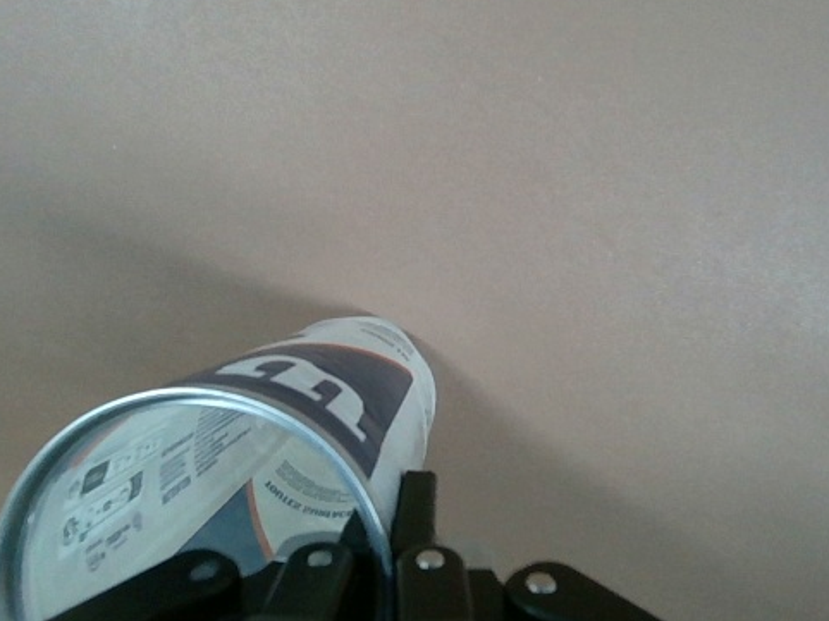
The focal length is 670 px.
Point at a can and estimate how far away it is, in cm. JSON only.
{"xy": [250, 458], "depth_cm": 21.8}
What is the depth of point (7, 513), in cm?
13.7
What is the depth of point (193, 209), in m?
0.319
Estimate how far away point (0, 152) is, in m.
0.320
